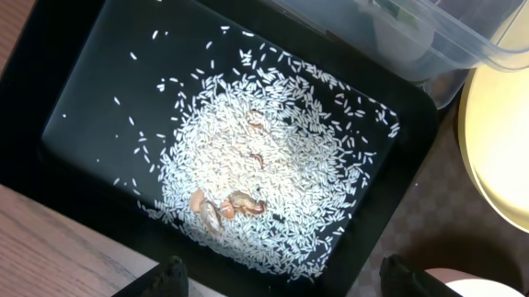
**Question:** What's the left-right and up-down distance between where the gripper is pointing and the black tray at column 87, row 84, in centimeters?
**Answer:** left 15.0 centimetres and up 2.8 centimetres

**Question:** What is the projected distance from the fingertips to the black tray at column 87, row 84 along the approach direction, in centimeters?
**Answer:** 16.3 centimetres

